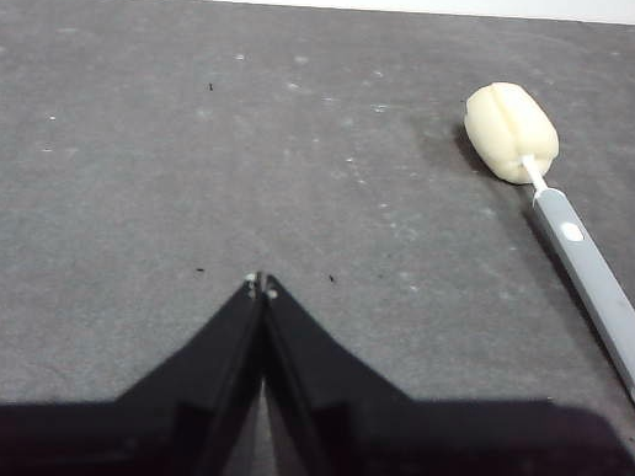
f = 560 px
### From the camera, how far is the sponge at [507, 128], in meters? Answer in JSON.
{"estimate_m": 0.393}

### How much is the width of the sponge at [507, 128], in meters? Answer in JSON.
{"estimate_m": 0.053}

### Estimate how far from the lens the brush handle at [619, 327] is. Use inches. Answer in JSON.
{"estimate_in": 10.8}

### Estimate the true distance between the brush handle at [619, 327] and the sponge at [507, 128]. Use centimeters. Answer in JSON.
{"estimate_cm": 16.2}

